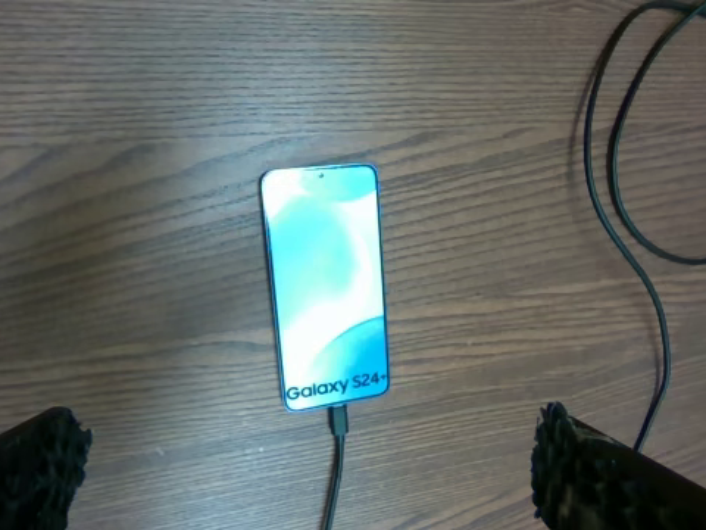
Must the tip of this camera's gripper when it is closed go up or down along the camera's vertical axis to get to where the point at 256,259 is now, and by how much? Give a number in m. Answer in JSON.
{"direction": "up", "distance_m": 0.037}

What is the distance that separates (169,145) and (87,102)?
0.162 ft

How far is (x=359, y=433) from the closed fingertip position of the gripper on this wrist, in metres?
0.264

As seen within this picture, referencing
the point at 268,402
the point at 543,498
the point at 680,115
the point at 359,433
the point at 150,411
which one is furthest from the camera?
the point at 680,115

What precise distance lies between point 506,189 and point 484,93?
6.9 centimetres

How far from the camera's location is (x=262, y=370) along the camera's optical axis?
1.026ft

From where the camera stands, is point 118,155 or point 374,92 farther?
point 374,92

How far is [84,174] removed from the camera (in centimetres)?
26.1

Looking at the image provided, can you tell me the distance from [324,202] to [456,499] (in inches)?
10.13

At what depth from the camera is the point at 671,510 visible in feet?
0.213

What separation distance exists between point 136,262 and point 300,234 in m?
0.101

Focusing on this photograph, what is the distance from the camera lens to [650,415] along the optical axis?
1.417ft

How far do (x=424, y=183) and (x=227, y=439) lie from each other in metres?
0.217

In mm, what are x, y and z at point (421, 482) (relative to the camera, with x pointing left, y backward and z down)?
(-51, -367, 165)

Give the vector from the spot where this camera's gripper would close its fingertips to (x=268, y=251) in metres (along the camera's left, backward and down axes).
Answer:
(0.045, -0.202, -0.043)

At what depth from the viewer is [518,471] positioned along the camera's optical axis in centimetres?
39.7

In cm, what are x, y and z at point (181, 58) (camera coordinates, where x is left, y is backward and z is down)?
(9.9, -26.9, -12.0)

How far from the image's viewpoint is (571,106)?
36.2 centimetres

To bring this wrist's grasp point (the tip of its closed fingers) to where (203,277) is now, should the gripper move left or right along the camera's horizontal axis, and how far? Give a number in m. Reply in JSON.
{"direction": "left", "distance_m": 0.084}

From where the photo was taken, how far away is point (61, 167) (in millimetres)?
256

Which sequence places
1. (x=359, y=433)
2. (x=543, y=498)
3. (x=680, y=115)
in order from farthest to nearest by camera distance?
(x=680, y=115)
(x=359, y=433)
(x=543, y=498)

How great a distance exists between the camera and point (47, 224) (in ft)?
0.846

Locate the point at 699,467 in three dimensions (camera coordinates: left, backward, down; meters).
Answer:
(-0.320, -0.466, 0.188)

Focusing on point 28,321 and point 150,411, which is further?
point 150,411

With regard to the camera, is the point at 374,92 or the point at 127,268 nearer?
the point at 127,268

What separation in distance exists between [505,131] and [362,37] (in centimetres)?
12.1

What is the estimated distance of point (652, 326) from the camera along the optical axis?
42.0 centimetres
